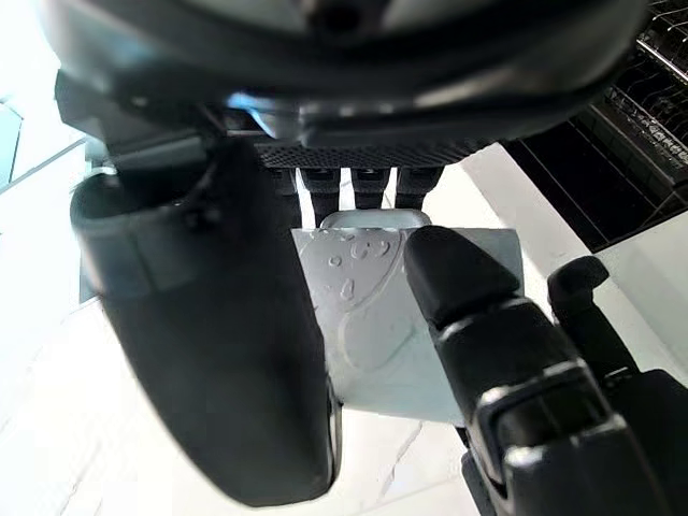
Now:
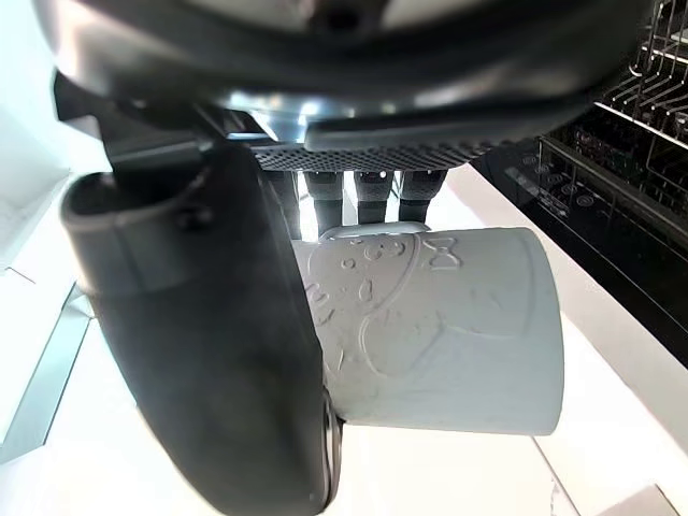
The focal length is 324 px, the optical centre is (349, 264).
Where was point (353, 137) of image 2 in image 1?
on the gripper
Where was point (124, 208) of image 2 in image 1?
on the gripper
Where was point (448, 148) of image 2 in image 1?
on the gripper
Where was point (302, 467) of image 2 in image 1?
on the gripper
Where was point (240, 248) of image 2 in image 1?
on the gripper
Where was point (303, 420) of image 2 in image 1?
on the gripper
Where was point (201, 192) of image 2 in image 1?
on the gripper
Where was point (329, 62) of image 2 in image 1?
on the gripper
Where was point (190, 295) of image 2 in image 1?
on the gripper
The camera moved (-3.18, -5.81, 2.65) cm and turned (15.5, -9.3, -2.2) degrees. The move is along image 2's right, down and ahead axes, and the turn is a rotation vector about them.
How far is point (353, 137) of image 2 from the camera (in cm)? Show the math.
In image 1: it moves with the camera, so can't triangulate
Depth by eye ≈ 6.3 cm
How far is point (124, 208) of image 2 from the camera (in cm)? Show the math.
In image 1: it moves with the camera, so can't triangulate
Depth by eye ≈ 4.4 cm
